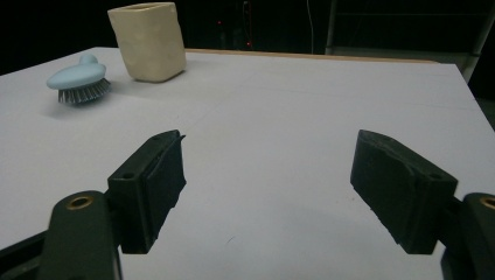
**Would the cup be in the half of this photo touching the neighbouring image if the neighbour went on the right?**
no

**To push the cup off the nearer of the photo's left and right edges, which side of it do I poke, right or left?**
right

